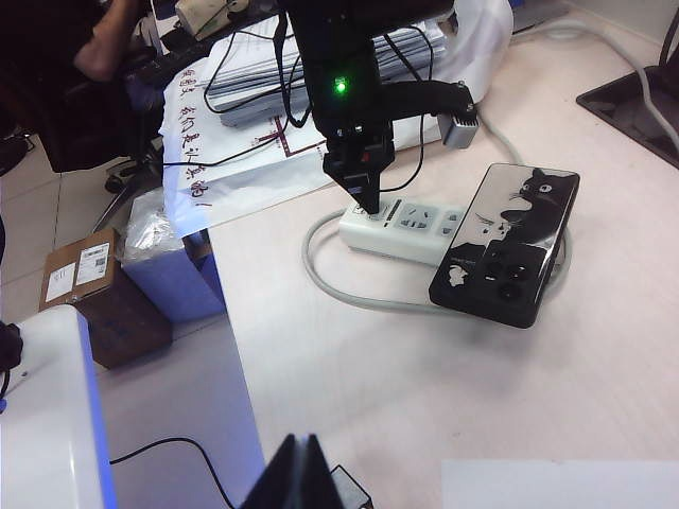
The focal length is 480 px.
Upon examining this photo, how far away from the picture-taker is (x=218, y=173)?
0.604 m

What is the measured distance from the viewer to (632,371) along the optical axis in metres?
0.350

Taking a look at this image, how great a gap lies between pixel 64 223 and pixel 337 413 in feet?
7.656

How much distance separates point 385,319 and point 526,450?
151 millimetres

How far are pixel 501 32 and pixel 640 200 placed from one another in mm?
263

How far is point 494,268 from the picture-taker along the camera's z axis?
1.245ft

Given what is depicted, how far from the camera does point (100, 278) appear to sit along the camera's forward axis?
4.376 ft

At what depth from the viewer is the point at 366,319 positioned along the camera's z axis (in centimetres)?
43.2

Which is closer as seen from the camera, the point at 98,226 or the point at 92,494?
the point at 92,494

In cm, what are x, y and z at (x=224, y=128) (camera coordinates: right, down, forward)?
(-16.6, -16.9, 66.0)

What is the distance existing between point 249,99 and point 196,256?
847mm

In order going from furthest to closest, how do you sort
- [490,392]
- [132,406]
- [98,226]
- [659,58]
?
[98,226] > [132,406] > [659,58] > [490,392]

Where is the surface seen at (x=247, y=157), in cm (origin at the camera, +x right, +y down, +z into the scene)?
(-12.3, -12.0, 60.5)

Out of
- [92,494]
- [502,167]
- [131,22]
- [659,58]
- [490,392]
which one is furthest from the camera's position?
[131,22]

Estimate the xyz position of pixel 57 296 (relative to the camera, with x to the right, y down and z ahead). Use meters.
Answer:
(-0.787, 0.119, 1.326)

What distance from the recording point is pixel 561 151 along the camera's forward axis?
520mm

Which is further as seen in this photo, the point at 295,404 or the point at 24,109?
the point at 24,109

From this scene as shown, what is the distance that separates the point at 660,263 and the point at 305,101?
0.444m

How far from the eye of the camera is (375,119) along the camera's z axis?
0.376 m

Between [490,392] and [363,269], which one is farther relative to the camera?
[363,269]

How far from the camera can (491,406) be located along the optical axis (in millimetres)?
356

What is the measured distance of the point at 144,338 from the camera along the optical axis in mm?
1481

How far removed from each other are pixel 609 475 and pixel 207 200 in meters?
0.488
